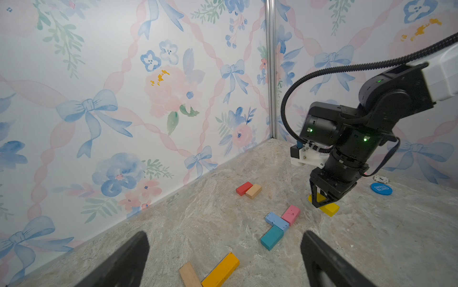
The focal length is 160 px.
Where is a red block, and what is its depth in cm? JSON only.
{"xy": [291, 214], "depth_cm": 46.0}
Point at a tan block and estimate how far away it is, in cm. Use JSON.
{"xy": [255, 189], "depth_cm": 57.4}
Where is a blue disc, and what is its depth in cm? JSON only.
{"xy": [380, 188], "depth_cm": 50.0}
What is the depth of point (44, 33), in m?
0.392
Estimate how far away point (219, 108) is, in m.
0.750
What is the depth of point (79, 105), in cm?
45.8
